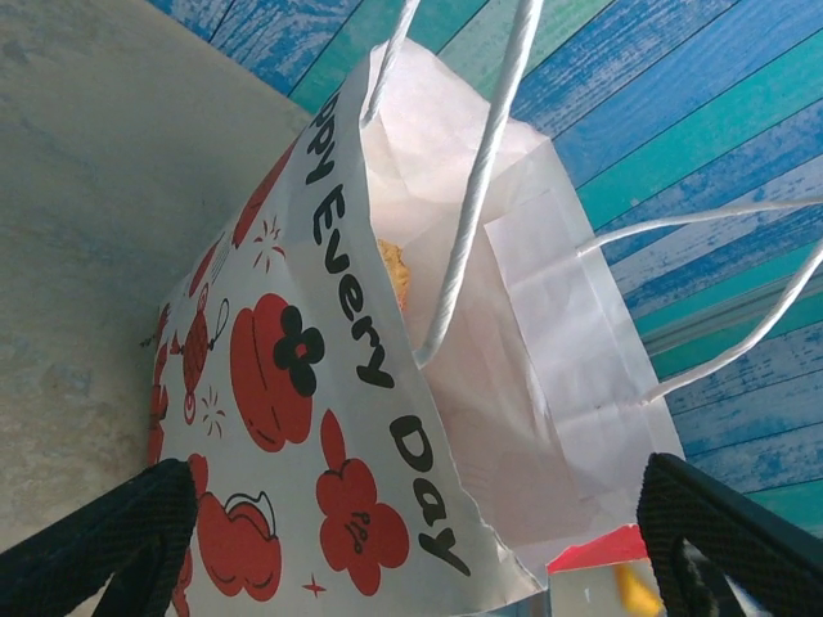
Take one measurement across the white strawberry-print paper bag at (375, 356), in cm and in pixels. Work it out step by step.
Real size: about 25.7 cm
Endpoints: (150, 456), (601, 257)
Size in the image = sqrt((601 - 150)^2 + (456 - 257)^2) = 493 px
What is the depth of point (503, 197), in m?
0.277
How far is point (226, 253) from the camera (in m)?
0.222
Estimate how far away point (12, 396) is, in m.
0.275
